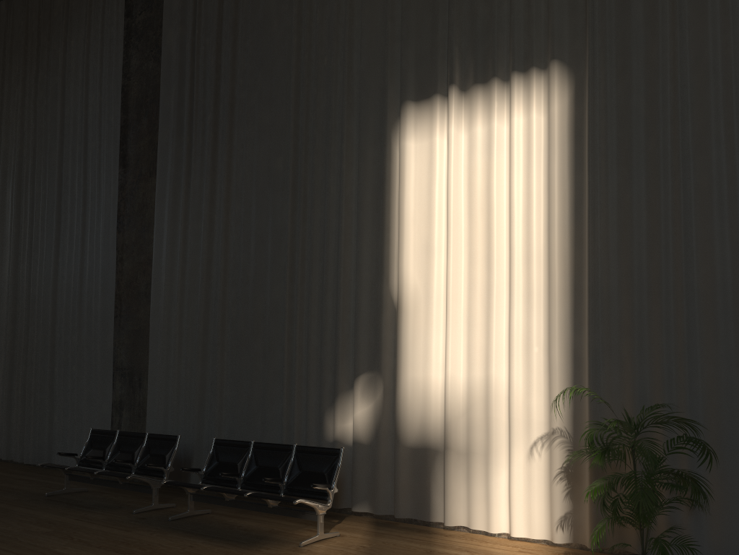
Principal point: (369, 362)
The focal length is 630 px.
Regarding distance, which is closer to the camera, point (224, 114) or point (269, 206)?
point (269, 206)

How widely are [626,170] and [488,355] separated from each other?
2.01 meters

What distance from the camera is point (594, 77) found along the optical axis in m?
5.64

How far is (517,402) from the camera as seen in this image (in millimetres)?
5862

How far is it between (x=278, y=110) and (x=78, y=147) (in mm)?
4369

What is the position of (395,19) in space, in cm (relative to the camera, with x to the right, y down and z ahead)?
(28, -374, 690)

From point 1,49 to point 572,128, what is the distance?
1137 centimetres

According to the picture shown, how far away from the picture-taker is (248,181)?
8.04 meters

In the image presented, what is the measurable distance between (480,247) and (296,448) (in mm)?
2702

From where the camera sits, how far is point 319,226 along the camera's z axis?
7367 millimetres

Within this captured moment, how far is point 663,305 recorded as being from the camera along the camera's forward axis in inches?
204

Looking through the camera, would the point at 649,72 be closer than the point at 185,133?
Yes

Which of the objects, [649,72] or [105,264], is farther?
[105,264]

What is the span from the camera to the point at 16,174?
11270 mm

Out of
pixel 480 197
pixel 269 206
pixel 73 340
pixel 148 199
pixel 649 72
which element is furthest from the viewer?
pixel 73 340

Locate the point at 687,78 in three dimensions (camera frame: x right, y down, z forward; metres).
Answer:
(2.63, -2.35, 5.24)

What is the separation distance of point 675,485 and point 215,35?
7844mm

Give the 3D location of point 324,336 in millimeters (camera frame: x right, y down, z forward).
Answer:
(-511, -306, 7190)

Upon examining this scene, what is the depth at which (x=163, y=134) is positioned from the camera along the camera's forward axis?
9061 mm

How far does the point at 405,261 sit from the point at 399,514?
2601mm

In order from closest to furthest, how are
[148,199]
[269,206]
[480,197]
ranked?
[480,197], [269,206], [148,199]

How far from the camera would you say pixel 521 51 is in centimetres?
605

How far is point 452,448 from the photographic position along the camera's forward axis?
6.19m
